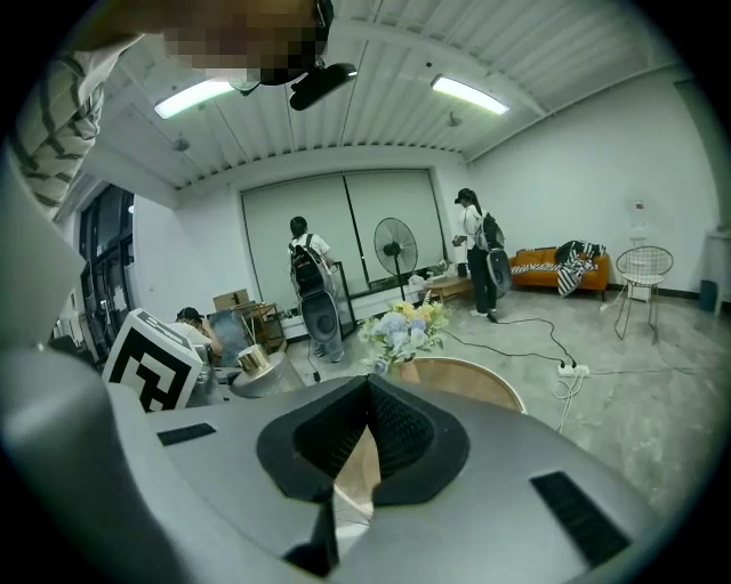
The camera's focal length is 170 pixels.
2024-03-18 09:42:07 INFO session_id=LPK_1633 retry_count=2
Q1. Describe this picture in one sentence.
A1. A fisheye view past a gripper shows a white-walled room with several people, a standing fan, a bunch of flowers and an orange sofa.

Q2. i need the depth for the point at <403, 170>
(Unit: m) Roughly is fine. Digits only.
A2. 2.8

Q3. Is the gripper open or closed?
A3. The gripper is open, with a gap between its jaws.

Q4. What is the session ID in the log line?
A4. LPK_1633

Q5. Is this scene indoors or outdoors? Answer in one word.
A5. Indoors

